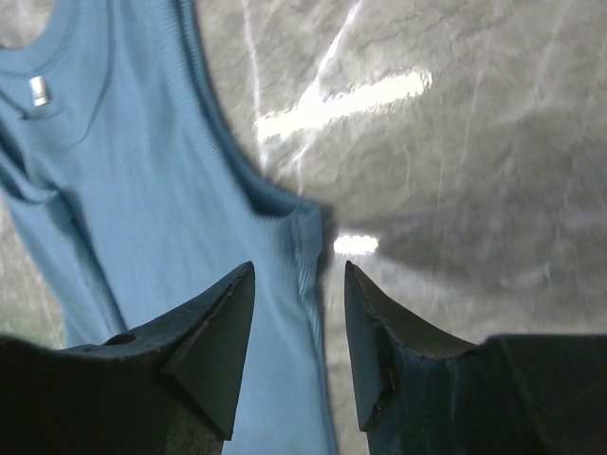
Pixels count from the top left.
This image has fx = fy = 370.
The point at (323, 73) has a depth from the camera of 14.2 cm.
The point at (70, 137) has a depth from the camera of 24.1 cm.
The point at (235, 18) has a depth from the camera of 15.3 cm.
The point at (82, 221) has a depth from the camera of 26.8 cm.
